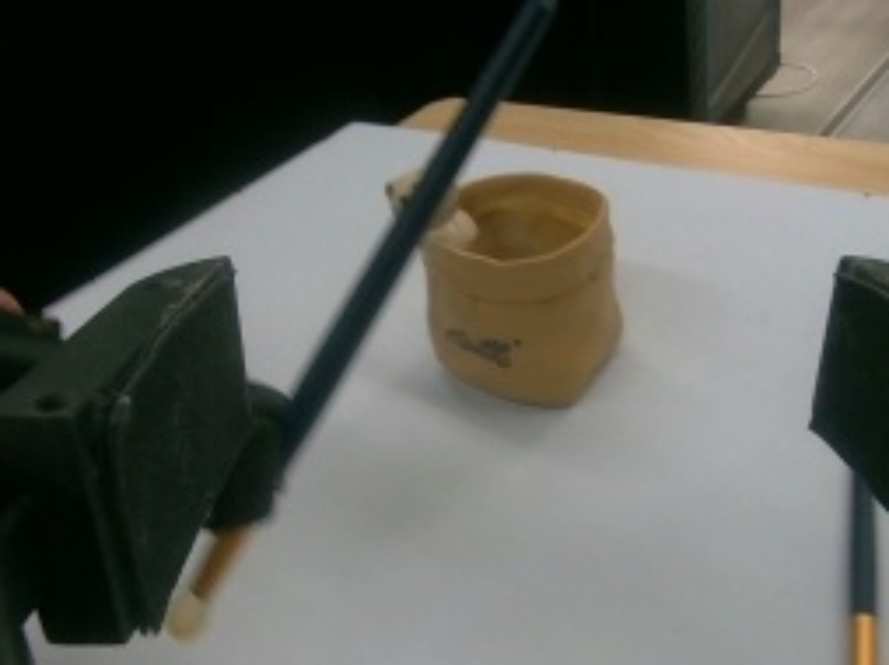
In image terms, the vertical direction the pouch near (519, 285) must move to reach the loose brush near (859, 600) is down.
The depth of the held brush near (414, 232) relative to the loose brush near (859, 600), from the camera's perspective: closer.
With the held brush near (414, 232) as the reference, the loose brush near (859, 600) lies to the right in the picture.
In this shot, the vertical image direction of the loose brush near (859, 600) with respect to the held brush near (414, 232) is down.
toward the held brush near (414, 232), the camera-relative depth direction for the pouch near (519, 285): closer
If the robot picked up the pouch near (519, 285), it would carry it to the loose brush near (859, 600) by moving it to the right in the frame.
